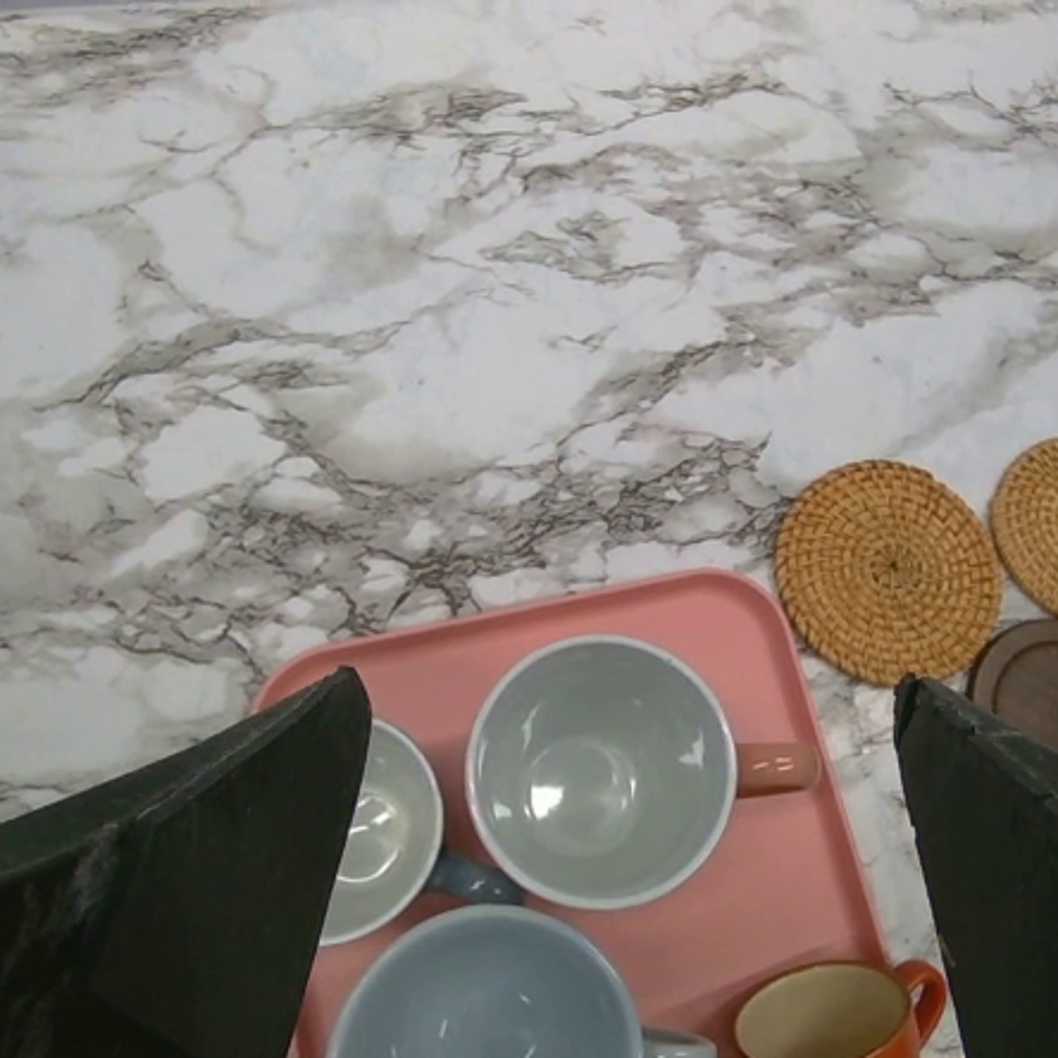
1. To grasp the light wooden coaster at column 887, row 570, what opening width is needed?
10.5 centimetres
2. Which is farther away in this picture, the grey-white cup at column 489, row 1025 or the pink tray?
the pink tray
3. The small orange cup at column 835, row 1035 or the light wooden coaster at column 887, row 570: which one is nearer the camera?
the small orange cup
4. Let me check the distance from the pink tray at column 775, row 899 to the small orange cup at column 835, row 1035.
5.6 centimetres
